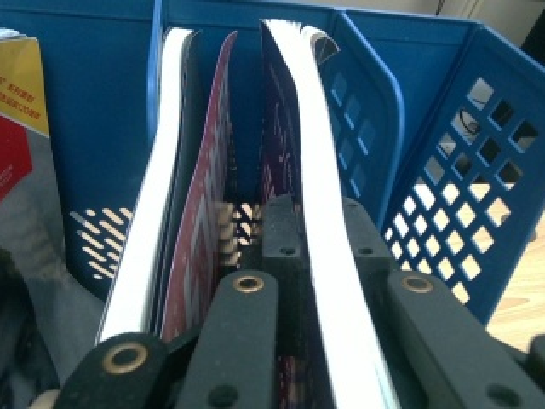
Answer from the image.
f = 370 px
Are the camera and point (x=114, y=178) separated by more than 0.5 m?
No.
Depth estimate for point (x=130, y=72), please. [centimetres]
17.7
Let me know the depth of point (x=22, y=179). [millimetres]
176
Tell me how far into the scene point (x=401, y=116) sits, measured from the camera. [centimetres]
12.8
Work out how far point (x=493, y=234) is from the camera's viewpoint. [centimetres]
19.3
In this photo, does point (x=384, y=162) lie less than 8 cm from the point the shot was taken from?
No.
